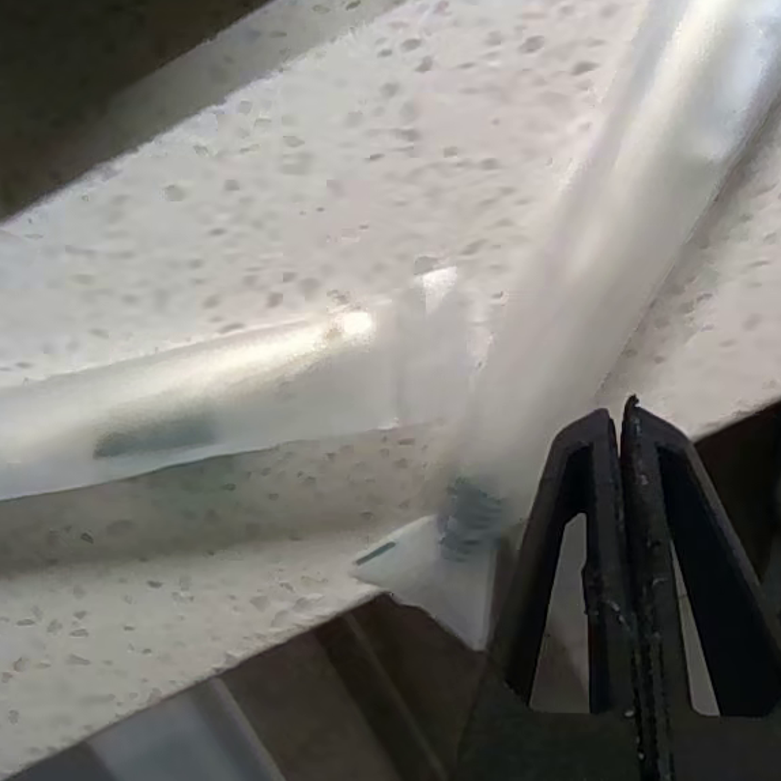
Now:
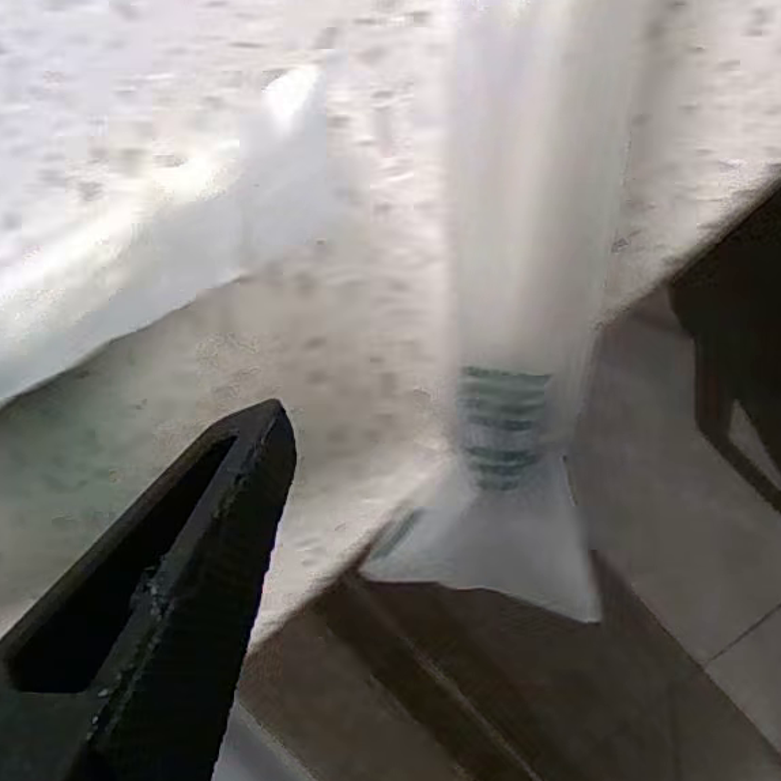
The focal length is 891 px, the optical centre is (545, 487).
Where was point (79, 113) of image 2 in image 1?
[283, 246]
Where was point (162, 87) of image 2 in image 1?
[348, 247]
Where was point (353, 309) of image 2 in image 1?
[439, 427]
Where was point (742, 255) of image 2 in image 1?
hidden
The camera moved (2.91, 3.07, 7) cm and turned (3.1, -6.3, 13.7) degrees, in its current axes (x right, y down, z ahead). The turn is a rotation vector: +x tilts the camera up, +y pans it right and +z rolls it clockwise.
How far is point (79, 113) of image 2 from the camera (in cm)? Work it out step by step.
Match in image 1: (283, 246)
Lens distortion: small
Corrected for the turn = (283, 246) rotated by (-3.1, 6.3, -13.7) degrees = (346, 357)
Shift in x = 346 - 79 = 267 px
Pixels from centre = 346 - 545 = -199 px
Depth = (focal length · move right - pixels from centre · move ahead) / shift = (891 · 2.91 - (-199) · 7) / 267 = (2592.81 - (-1393)) / 267 = 3985.81 / 267 = 14.9 cm
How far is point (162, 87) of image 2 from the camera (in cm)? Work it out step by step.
Match in image 1: (348, 247)
Lens distortion: small
Corrected for the turn = (348, 247) rotated by (-3.1, 6.3, -13.7) degrees = (406, 342)
Shift in y = 342 - 87 = 255 px
Pixels from centre = 342 - 487 = -145 px
Depth = (focal length · move down - pixels from centre · move ahead) / shift = (891 · 3.07 - (-145) · 7) / 255 = (2735.37 - (-1015)) / 255 = 3750.37 / 255 = 14.7 cm
